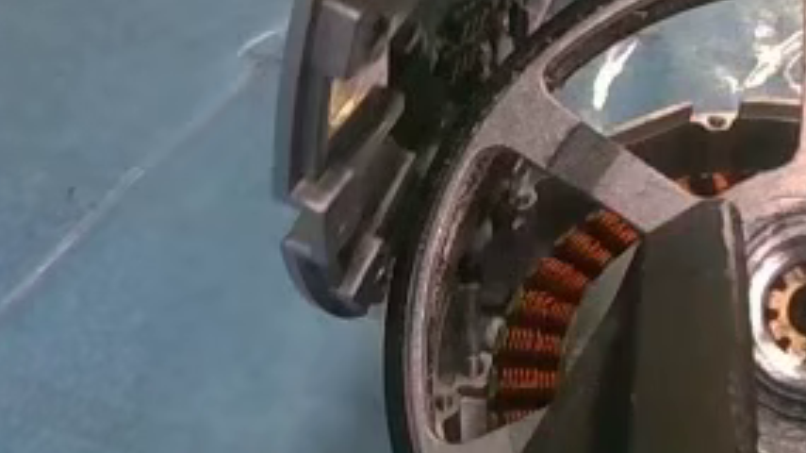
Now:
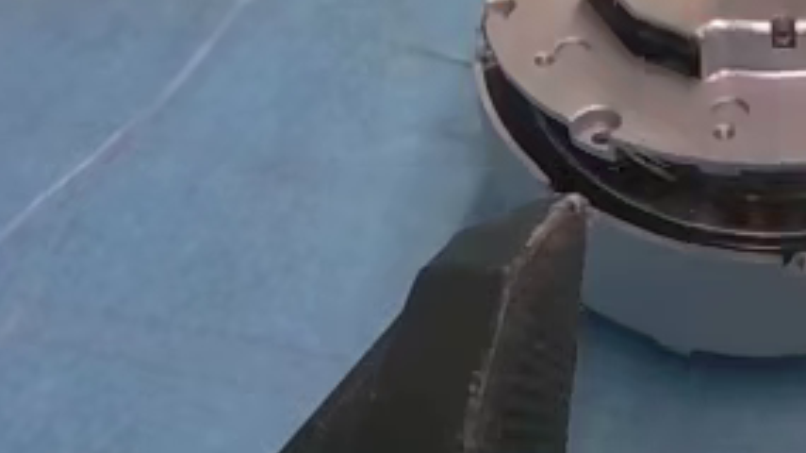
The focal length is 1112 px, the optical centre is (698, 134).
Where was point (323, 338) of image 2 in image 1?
out of view
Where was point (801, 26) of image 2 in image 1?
moved
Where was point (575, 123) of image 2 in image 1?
moved
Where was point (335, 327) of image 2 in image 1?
out of view
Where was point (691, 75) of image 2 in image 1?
moved
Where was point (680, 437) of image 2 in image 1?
out of view
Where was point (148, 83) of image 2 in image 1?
out of view
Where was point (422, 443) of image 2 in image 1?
on the gripper
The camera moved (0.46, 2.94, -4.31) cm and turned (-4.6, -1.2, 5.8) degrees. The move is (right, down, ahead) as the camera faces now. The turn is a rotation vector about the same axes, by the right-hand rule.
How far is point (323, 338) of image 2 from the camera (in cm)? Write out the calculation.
Same point in image 1: out of view, so can't triangulate
Depth by eye ≈ 17.0 cm
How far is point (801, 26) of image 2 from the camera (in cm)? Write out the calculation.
Same point in image 1: it moved, so can't triangulate
Depth by eye ≈ 15.5 cm
